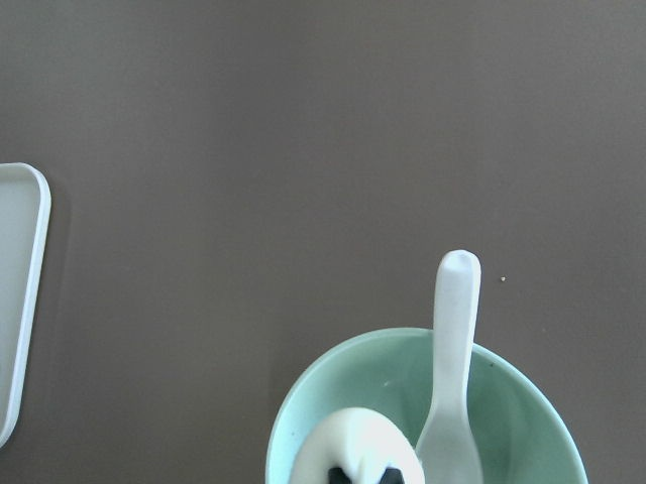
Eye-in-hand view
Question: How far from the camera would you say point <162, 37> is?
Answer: 14 inches

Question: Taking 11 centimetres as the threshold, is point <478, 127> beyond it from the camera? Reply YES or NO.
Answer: YES

